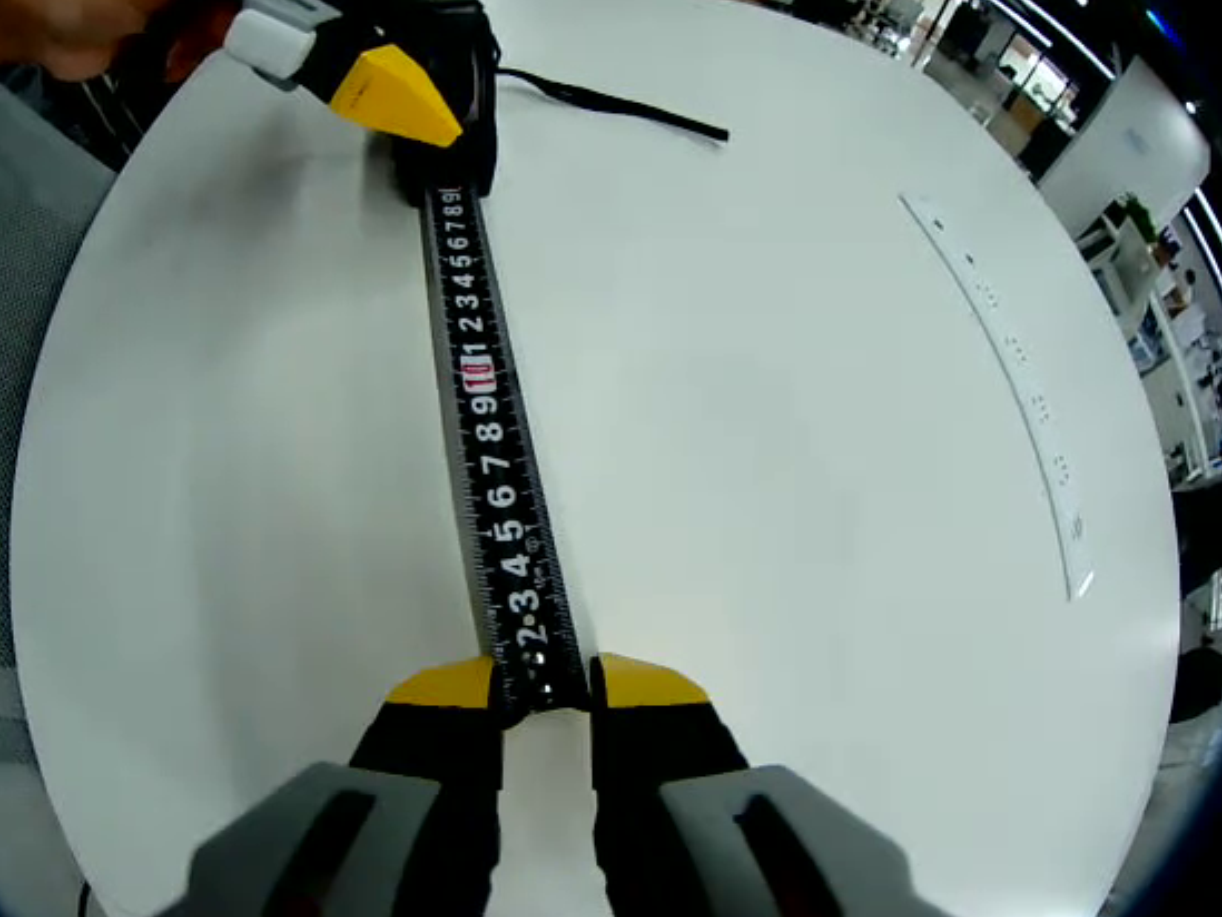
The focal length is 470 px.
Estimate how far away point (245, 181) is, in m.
0.190
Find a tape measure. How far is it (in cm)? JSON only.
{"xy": [508, 544], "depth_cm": 12.0}
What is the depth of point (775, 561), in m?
0.140
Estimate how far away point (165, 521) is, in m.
0.126
